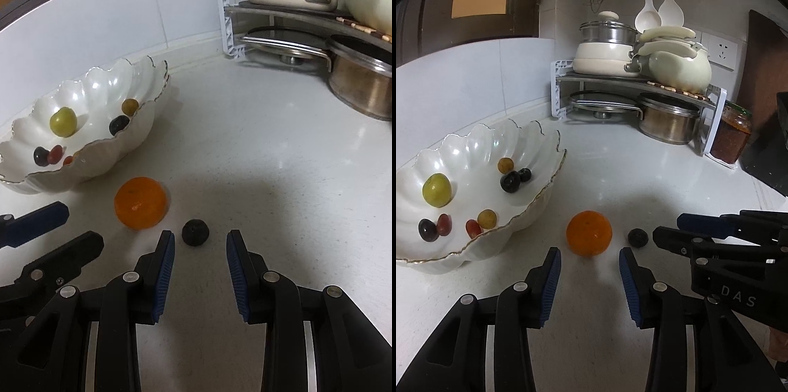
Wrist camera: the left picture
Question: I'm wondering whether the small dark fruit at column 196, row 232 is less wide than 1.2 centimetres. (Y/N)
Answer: N

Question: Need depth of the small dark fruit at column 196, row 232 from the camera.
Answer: 16.3 centimetres

